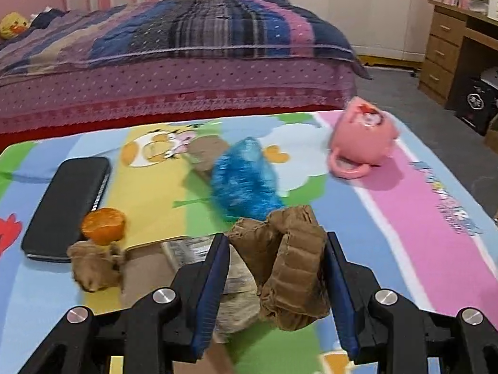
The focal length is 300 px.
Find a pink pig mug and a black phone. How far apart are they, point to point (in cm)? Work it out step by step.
Pink pig mug: pixel (365, 132), depth ≈ 33.3 cm
Black phone: pixel (78, 184), depth ≈ 29.2 cm
Difference across the image ≈ 34.1 cm
Depth difference = 33.3 - 29.2 = 4.1 cm
Total distance = √(difference across the image² + depth difference²) = √(34.1² + 4.1²) = 34.3 cm
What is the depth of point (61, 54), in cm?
87.3
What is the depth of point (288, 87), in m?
1.069
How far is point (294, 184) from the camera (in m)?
0.338
